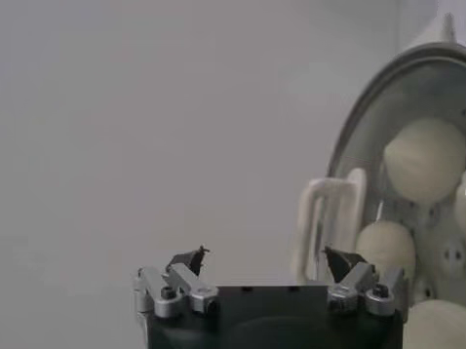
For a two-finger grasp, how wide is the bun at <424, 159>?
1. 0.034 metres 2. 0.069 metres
2
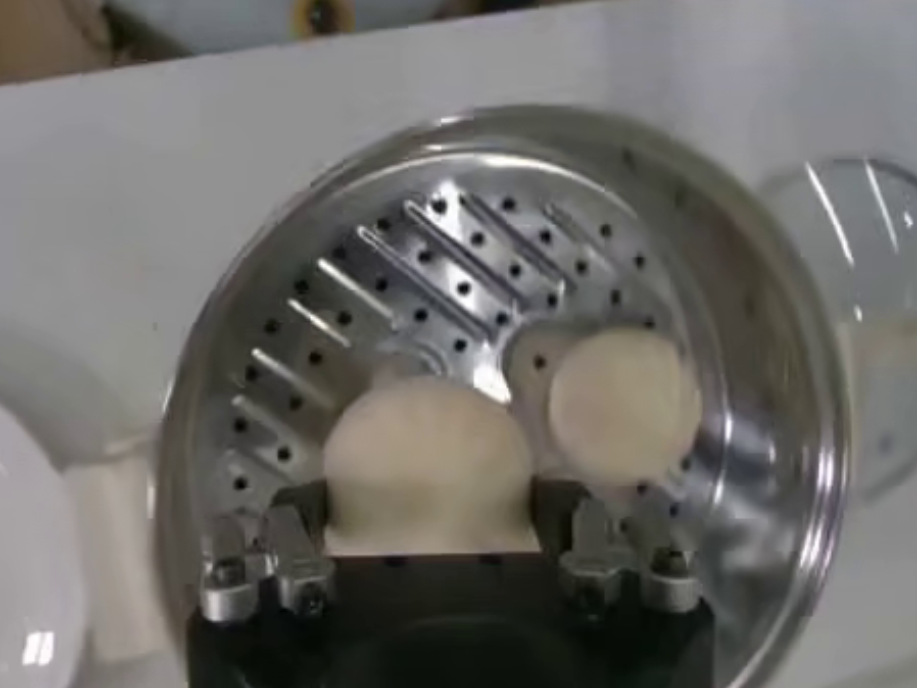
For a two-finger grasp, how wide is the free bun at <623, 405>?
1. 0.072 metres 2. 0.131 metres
1
